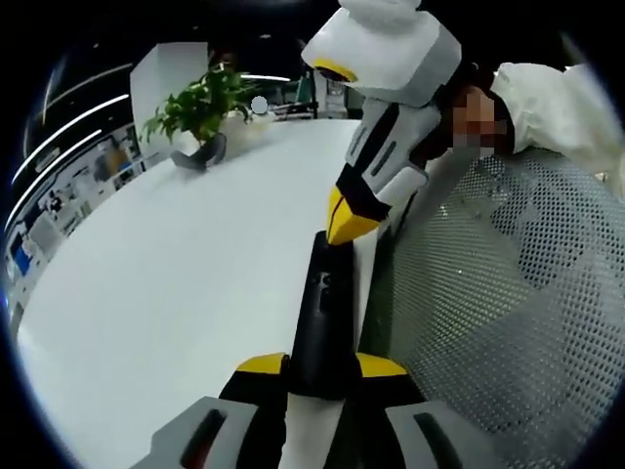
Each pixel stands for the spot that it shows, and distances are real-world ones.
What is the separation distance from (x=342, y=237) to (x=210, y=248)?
152 mm

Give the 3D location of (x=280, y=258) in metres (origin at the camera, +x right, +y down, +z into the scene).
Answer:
(-0.041, 0.007, 0.195)

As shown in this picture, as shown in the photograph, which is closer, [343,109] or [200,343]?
[200,343]

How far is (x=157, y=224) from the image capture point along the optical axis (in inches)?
10.49

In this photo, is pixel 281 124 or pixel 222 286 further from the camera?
pixel 281 124

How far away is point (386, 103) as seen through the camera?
0.106 metres

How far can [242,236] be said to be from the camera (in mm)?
223

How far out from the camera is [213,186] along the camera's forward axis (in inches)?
14.03

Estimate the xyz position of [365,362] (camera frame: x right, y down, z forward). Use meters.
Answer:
(0.021, 0.055, 0.090)

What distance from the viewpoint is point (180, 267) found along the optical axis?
0.619 ft

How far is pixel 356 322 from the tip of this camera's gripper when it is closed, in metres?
0.032

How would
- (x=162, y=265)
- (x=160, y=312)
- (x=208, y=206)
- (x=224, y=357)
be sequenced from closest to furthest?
(x=224, y=357) < (x=160, y=312) < (x=162, y=265) < (x=208, y=206)

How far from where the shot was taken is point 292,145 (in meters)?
0.557

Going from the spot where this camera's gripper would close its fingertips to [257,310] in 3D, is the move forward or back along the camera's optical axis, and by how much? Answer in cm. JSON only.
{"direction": "forward", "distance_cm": 2.7}

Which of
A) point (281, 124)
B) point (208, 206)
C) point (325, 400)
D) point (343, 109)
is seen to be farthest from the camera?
point (343, 109)

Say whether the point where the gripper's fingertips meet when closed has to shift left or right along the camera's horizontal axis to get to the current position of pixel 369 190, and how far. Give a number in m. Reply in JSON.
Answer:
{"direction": "right", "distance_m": 0.031}

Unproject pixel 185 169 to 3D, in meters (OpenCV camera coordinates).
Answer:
(-0.441, -0.260, 0.512)

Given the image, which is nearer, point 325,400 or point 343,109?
point 325,400

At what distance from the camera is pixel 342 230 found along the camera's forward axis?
0.151 meters

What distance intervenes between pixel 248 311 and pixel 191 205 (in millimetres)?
258

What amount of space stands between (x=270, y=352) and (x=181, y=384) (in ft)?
0.253

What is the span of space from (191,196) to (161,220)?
8.1cm

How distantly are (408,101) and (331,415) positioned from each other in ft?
0.586

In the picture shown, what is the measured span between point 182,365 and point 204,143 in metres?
0.608

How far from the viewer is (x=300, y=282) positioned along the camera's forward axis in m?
0.171

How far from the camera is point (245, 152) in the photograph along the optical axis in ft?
1.771

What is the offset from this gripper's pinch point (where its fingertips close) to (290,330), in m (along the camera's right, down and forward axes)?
(-0.021, 0.006, 0.014)
